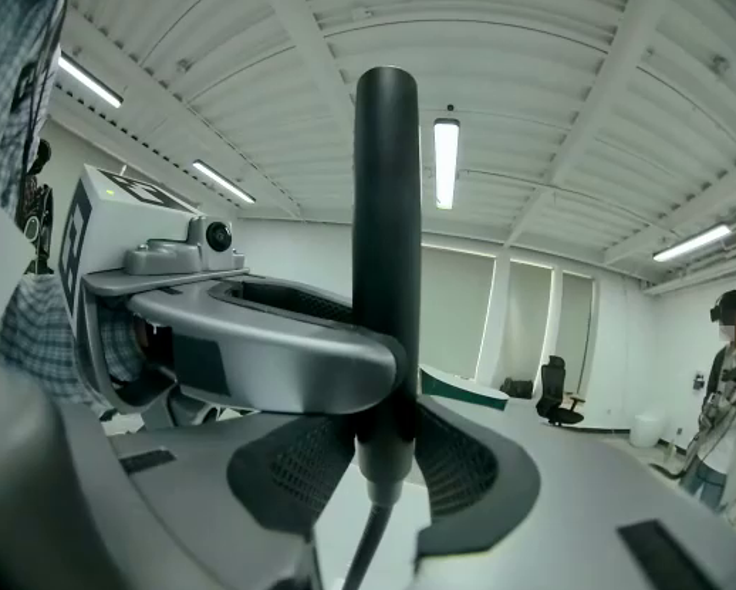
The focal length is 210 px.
The camera is separated from the spot at pixel (x=547, y=223) by 7.6 feet.
By my estimate, the spot at pixel (x=526, y=174) is 5.6 feet from the camera.
Of the two, the spot at pixel (x=294, y=212) and the spot at pixel (x=576, y=307), the farther is the spot at pixel (x=294, y=212).
The camera sees the spot at pixel (x=348, y=235) at a depth of 12.7 feet.
The estimated distance from the spot at pixel (x=526, y=174) to the spot at pixel (x=444, y=304) is 7.2 feet.
